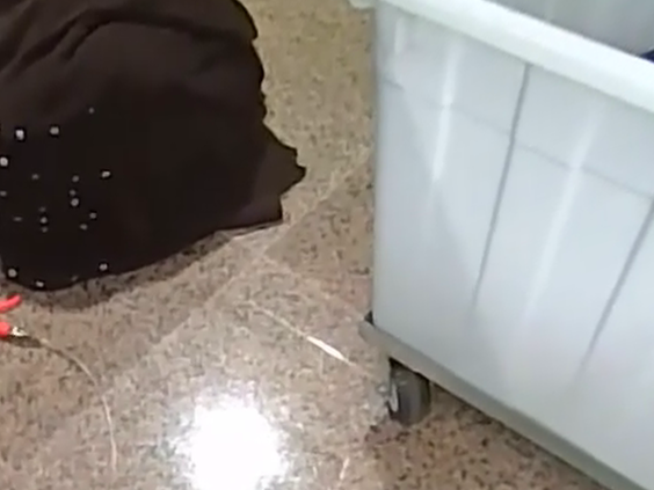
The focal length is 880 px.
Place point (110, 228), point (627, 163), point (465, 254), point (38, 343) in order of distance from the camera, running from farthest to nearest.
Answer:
point (110, 228)
point (38, 343)
point (465, 254)
point (627, 163)

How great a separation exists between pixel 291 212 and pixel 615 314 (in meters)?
0.80

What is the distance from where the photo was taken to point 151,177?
150.5cm

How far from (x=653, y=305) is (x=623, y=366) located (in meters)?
0.12

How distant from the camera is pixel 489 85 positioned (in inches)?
35.76

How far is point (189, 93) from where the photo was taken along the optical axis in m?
1.46

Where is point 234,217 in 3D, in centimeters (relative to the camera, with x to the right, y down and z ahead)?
(-17.6, -5.1, 167.1)

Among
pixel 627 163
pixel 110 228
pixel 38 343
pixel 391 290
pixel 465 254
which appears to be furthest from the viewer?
pixel 110 228

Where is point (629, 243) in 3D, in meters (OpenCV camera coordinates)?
(0.293, 0.003, 0.951)

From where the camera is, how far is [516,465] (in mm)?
1380

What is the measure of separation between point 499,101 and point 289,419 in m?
0.68

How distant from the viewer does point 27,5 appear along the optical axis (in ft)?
4.91

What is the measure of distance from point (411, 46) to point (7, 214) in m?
0.88

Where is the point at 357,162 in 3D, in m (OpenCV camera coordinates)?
(0.053, -0.159, 1.824)

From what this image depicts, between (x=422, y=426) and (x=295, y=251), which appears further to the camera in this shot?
(x=295, y=251)

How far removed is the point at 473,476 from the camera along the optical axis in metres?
1.36

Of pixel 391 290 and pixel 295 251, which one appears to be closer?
pixel 391 290

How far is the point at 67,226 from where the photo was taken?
1.57m

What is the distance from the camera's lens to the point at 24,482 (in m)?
1.28

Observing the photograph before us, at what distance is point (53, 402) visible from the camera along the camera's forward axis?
1.38m

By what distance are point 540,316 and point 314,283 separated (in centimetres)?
54.1

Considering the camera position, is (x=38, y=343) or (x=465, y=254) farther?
(x=38, y=343)

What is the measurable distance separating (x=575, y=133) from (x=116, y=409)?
0.83 m
